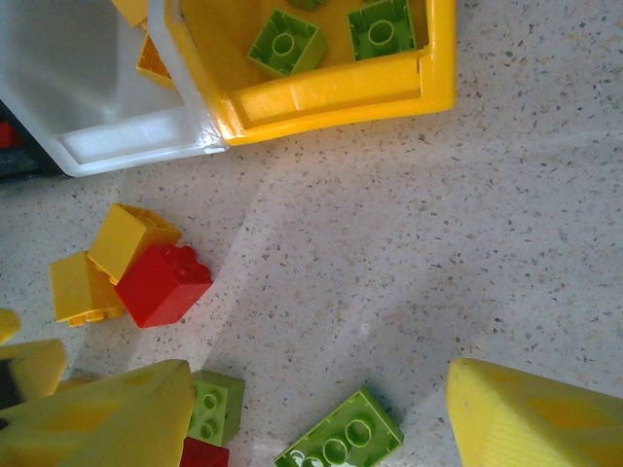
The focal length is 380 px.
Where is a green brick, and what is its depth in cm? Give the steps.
Pixel: (288, 48)
Endpoints: (260, 32), (317, 65)
Size in pixels = sqrt((317 - 260)^2 + (65 - 32)^2) = 66 px
Actual size: about 3.7 cm
Distance from the camera = focal length * actual size / size in pixels = 380 * 3.7 / 66 = 21.3 cm
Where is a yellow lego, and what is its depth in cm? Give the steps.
Pixel: (130, 229)
Endpoints: (98, 266), (155, 214)
Size in pixels = sqrt((155 - 98)^2 + (266 - 214)^2) = 77 px
Actual size: about 4.7 cm
Distance from the camera = focal length * actual size / size in pixels = 380 * 4.7 / 77 = 23.2 cm
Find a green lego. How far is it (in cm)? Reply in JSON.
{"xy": [215, 418], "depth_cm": 20.8}
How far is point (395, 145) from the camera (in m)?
0.21
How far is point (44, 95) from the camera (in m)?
0.23
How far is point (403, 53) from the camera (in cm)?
16.5
